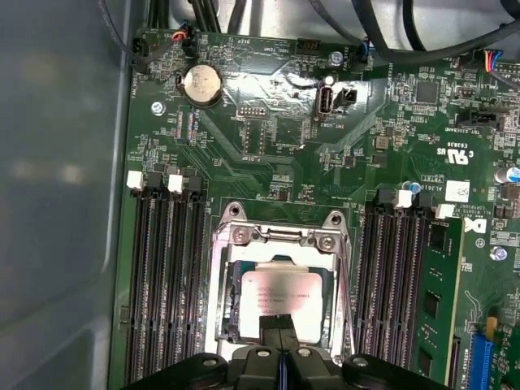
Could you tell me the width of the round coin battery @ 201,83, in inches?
0.8 in

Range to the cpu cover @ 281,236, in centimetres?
17.2 cm

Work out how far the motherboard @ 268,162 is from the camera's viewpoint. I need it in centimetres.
17.7 cm

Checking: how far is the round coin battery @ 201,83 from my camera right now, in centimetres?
17.0 cm

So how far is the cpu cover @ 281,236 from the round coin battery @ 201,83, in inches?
3.6 in

